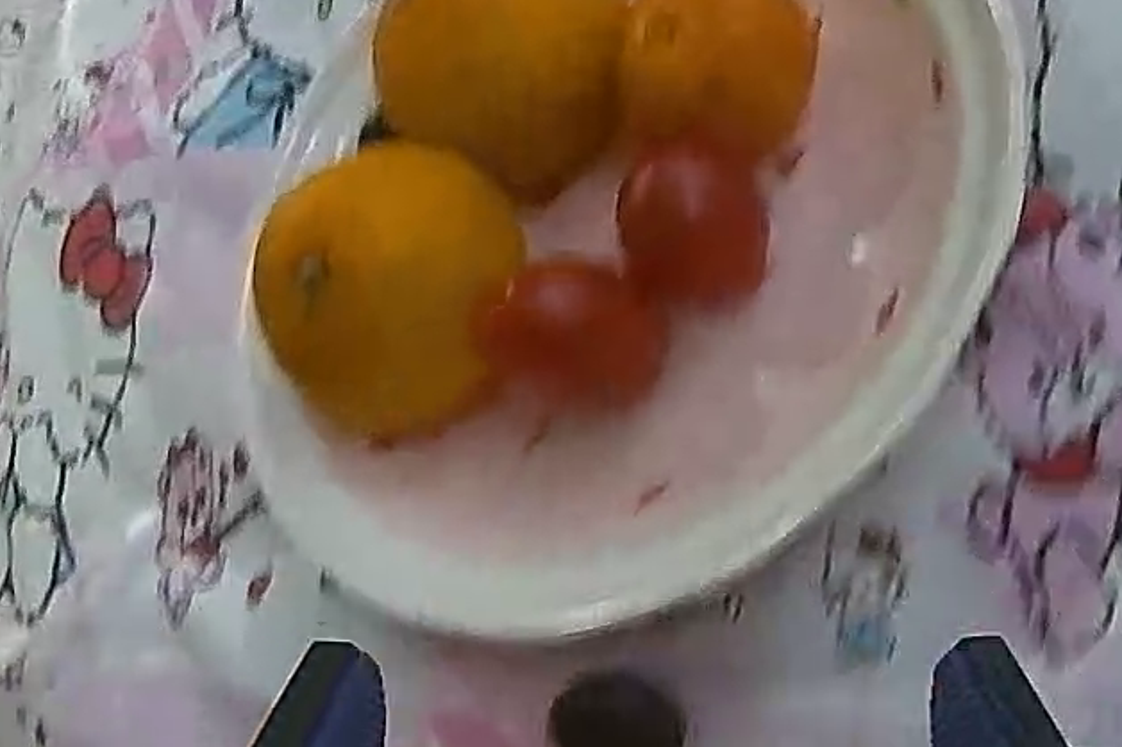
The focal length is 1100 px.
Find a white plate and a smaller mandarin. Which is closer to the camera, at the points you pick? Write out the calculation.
White plate: at (935, 338), depth ≈ 18.0 cm
Smaller mandarin: at (720, 52), depth ≈ 21.6 cm
Compare the depths: 18.0 < 21.6
Closer: white plate
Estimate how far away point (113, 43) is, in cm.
34.1
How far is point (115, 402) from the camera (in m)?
0.295
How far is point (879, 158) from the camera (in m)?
0.219
